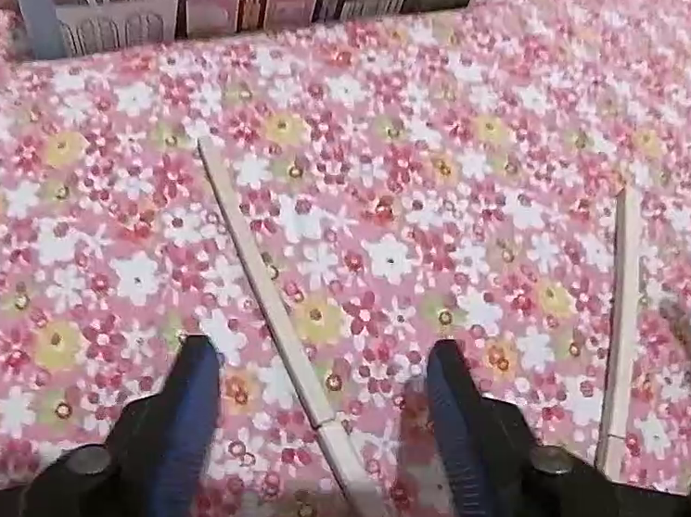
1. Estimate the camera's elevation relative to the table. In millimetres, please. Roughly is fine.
134
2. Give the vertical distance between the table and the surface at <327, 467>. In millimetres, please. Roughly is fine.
0
